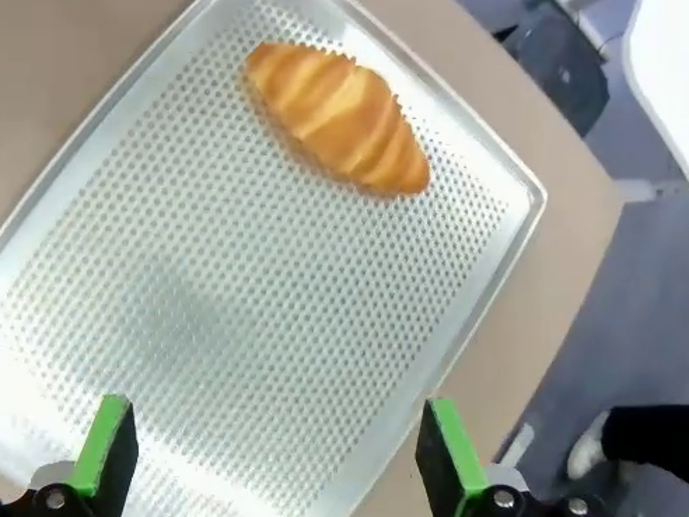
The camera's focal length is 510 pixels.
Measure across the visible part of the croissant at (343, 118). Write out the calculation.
True span ~ 14.4 cm
Edge pixels: (249, 53), (429, 177)
Apparent span = sqrt((429 - 249)**2 + (177 - 53)**2) = 219 px
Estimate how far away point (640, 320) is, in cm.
155.4
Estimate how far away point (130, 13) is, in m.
0.312
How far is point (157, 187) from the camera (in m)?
0.318
